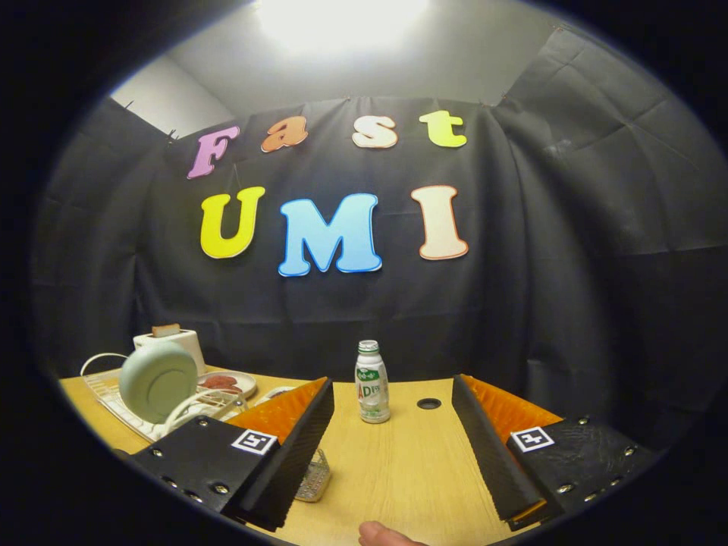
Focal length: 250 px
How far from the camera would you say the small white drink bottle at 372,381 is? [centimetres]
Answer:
41.3 centimeters
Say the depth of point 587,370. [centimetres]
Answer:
42.5 centimeters
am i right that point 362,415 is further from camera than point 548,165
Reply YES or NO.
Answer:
NO
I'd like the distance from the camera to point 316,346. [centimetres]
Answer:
78.3 centimeters
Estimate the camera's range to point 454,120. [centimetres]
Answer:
83.4 centimeters
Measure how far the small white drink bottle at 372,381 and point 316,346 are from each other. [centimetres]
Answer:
41.2 centimeters
